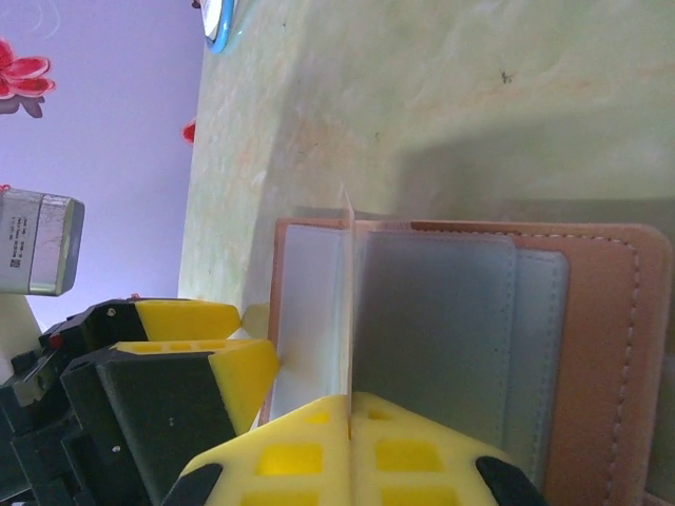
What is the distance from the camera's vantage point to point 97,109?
0.528 meters

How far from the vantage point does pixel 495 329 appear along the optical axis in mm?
85

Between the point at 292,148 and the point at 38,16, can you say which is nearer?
the point at 292,148

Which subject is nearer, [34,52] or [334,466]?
[334,466]

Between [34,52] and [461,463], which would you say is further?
[34,52]

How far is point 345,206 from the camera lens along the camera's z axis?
157 millimetres

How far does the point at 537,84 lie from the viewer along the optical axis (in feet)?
0.288

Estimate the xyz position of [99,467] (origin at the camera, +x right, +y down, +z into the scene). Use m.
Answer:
(-0.082, 0.073, 0.139)

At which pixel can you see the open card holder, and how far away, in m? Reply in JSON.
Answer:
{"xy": [602, 317], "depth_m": 0.068}

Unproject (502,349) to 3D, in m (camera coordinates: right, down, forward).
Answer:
(0.033, 0.020, 0.083)

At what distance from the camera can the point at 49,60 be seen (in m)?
0.495

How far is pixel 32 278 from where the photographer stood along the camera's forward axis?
162mm

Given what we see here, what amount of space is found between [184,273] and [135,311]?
0.930ft

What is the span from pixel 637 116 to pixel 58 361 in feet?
0.717

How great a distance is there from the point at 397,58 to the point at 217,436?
146 millimetres

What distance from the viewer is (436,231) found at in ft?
0.347

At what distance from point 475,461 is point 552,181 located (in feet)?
0.182

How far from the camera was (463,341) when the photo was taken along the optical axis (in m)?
0.093
